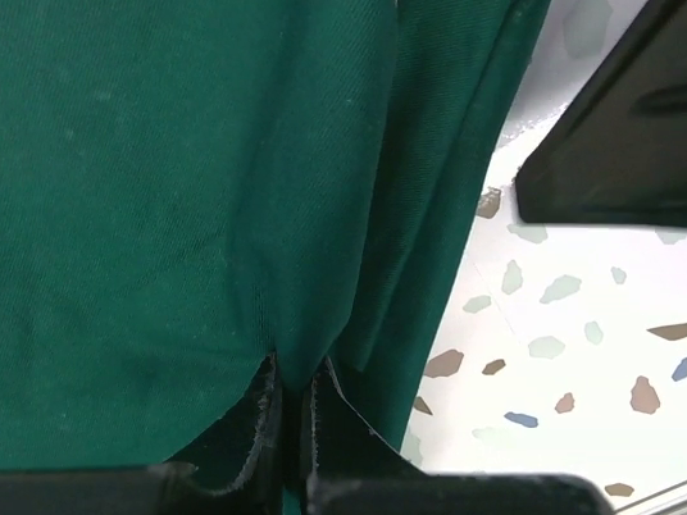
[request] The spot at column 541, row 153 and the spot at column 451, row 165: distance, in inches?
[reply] 1.9
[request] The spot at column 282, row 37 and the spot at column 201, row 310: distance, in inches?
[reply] 3.7
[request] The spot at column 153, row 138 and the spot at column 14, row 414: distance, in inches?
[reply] 4.9
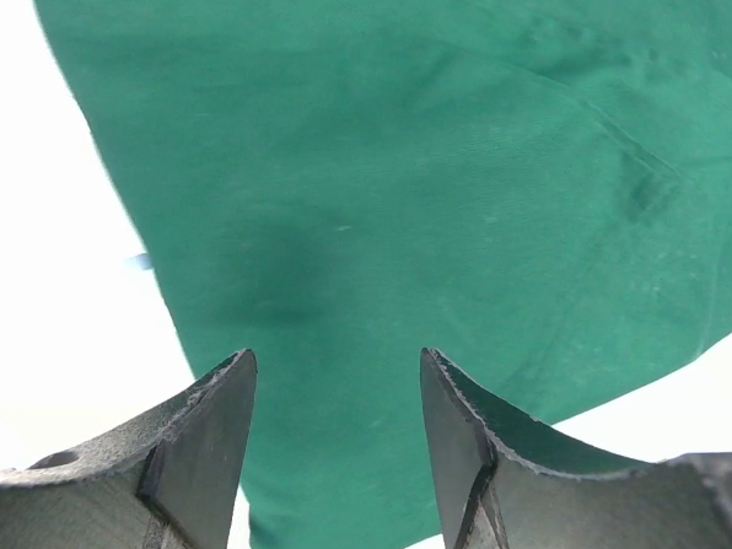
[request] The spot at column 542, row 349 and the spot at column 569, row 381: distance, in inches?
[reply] 1.0
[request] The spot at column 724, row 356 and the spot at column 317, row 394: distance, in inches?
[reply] 12.0
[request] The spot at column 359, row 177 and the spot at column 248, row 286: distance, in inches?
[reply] 2.5
